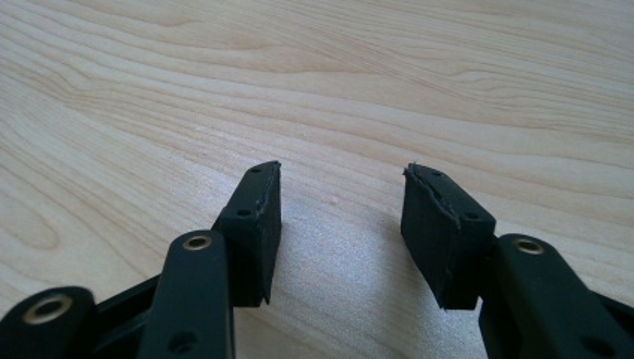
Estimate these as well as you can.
Query: I'd like to know how much farther point (x=347, y=130) is than point (x=362, y=234) from where the camera is. [metres] Round it.
Result: About 0.03 meters.
Query: Answer this for the image: point (x=513, y=59) closer to the camera than point (x=247, y=326)? (Y/N)
Result: N.
Query: Let me know the depth of point (x=358, y=96). [metres] Round it.
Result: About 0.15 meters.
Query: What distance is point (x=184, y=261) from the camera at? [metres] Round it.
Result: About 0.06 meters.
Query: Need depth of point (x=332, y=250) from the camera. [metres] Round it.
Result: About 0.11 meters.
Query: Find the distance between point (x=247, y=326) and point (x=347, y=130). [metres] Round it.
Result: About 0.08 meters.
Query: Give me the direct distance from point (x=513, y=59) to point (x=358, y=96). [metres] Round it.
Result: About 0.09 meters.
